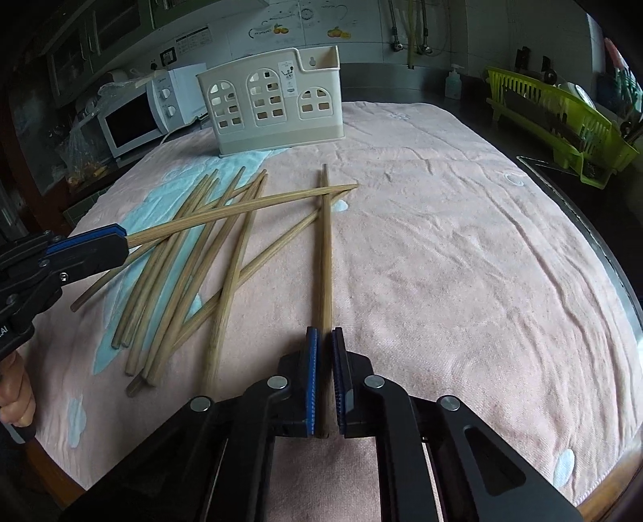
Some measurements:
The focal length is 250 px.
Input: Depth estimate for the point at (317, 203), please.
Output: Around 8 in.
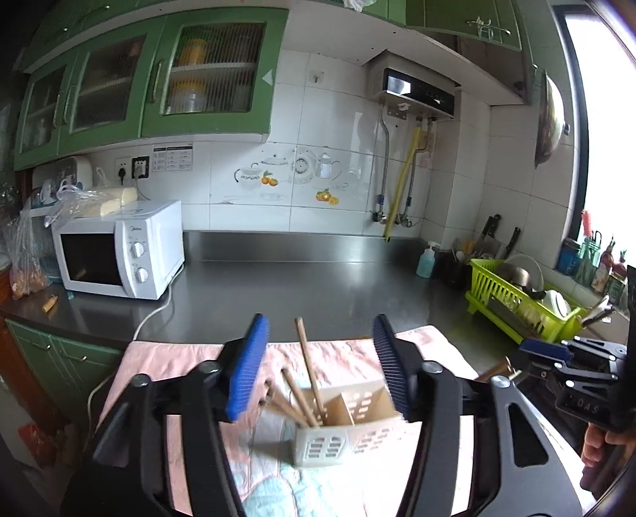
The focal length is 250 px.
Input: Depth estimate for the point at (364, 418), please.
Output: Around 12 in.
